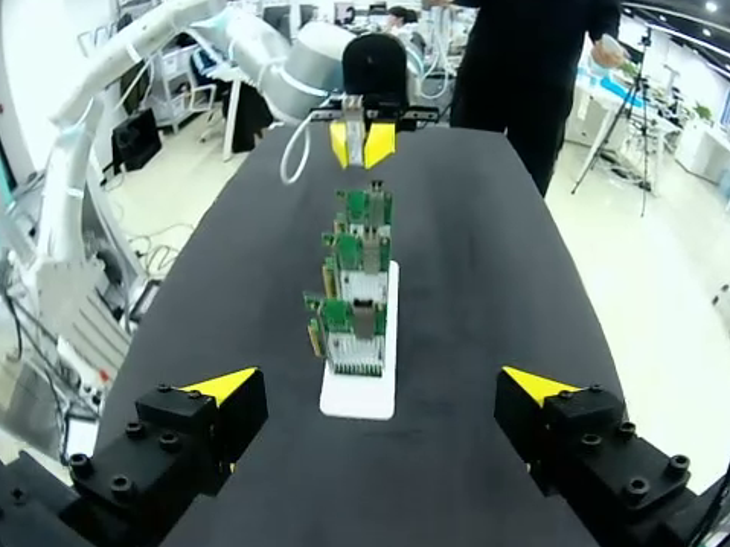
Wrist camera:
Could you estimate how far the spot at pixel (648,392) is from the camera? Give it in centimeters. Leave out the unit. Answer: 94.8
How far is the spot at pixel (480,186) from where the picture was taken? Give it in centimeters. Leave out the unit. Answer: 60.3
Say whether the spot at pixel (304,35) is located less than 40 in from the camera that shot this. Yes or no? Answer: yes
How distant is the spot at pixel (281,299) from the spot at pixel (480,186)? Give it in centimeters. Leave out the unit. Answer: 43.9
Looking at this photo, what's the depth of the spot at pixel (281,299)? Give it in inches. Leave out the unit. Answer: 17.2
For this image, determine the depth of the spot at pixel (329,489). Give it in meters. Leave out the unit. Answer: 0.268
